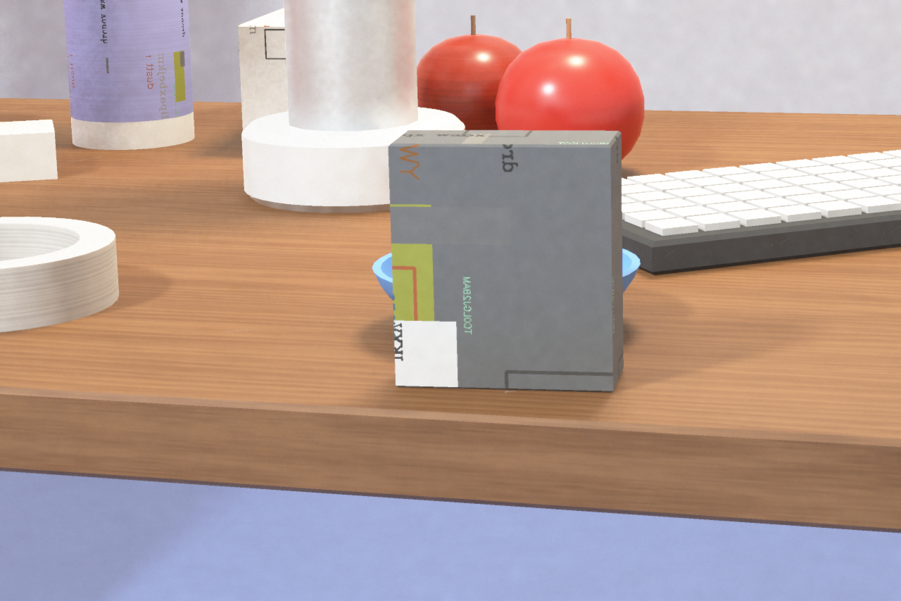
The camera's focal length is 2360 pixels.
**Question:** Which is closer to where the photo was taken from, the box at <507, 260> or the point at <191, 517>?
**Answer:** The box at <507, 260>

**Question:** Pick the farther one: the point at <184, 439> or the point at <823, 93>.
**Answer:** The point at <823, 93>

**Question:** Report the point-to-point distance between the point at <184, 439> and the box at <507, 260>. Report lengths in centimeters.
**Answer:** About 12.3 cm

**Question:** depth from camera for the point at <566, 232>
Report lengths in centimeters.
**Answer:** About 76.1 cm

**Question:** farther from camera: the point at <493, 48> or the point at <412, 224>?
**Answer:** The point at <493, 48>

**Question:** Would the point at <193, 33> be more than 900 cm from the camera in this shot? Yes or no?
**Answer:** No

